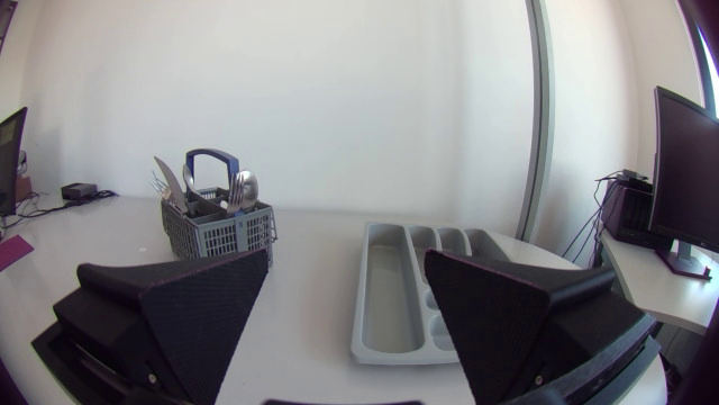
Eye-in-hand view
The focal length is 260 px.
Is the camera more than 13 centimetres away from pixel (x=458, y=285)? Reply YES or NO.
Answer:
NO.
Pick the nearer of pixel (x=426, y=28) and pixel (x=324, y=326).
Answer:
Pixel (x=324, y=326).
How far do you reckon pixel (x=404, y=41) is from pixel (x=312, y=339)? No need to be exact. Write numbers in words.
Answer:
Eighty-two centimetres.
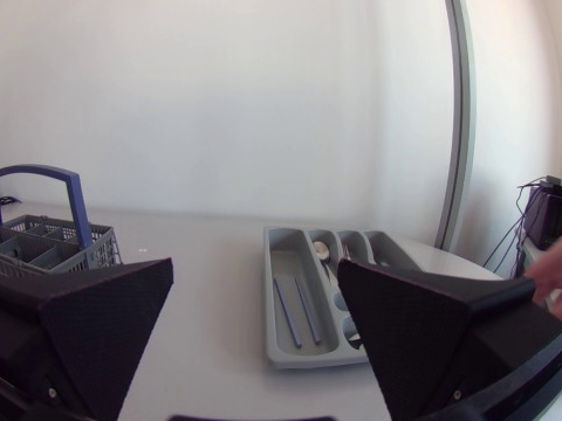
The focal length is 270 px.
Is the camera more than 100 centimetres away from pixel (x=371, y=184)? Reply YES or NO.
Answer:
NO.
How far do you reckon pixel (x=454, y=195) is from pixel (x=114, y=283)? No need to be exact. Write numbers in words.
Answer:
Seventy-six centimetres.
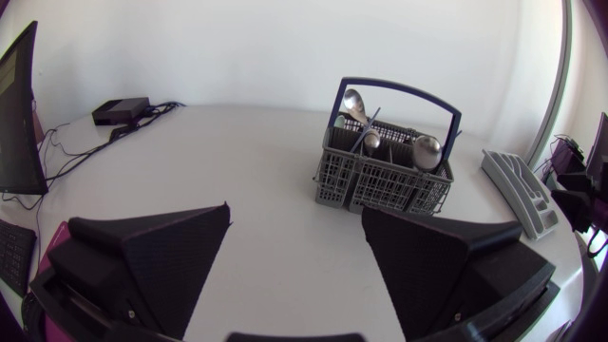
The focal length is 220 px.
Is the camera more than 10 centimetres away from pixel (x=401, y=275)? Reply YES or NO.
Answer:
NO.
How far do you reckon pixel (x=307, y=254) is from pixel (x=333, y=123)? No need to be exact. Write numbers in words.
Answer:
Twenty-one centimetres.
